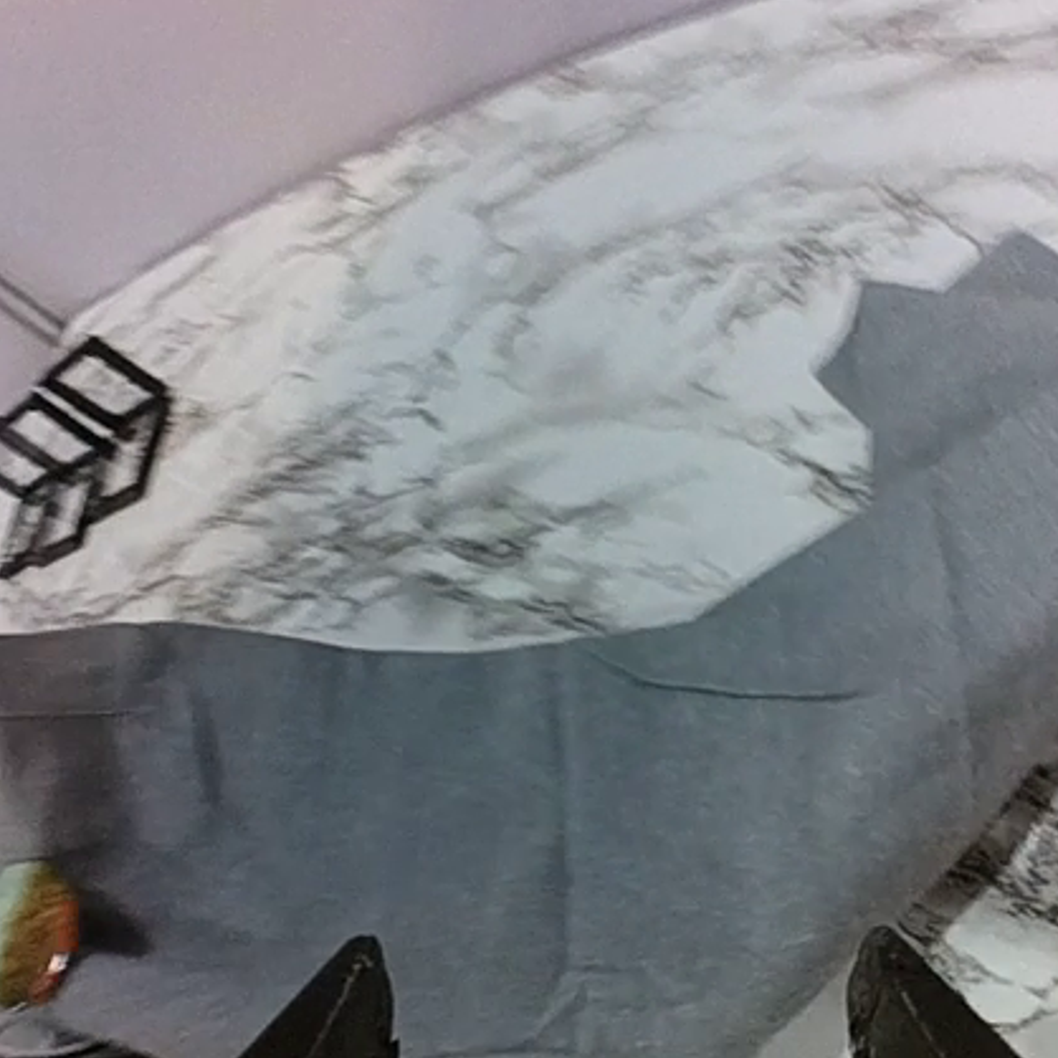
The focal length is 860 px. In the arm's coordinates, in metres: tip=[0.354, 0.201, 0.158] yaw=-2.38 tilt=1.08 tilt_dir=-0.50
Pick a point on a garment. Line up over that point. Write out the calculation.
Garment: pixel (618, 846)
Spot straight below the gripper: (866, 982)
Error right in the picture: about -0.059 m
Error up in the picture: about 0.041 m
Picture right, in the arm's axes = (cos(yaw), sin(yaw)) = (cos(-2.38), sin(-2.38)) = (-0.724, -0.690)
Picture up, in the arm's axes = (-sin(yaw), cos(yaw)) = (0.690, -0.724)
Move = error right * picture right + error up * picture up = -0.059 * (-0.724, -0.690) + 0.041 * (0.690, -0.724) = (0.071, 0.011) m
Goal = tip + move = (0.354, 0.201) + (0.071, 0.011) = (0.425, 0.212) m
Distance to move = sqrt(0.071^2 + 0.011^2) = 0.072 m
Lined up before the move (within 0.02 m)? 0.072 >= 0.02, so no
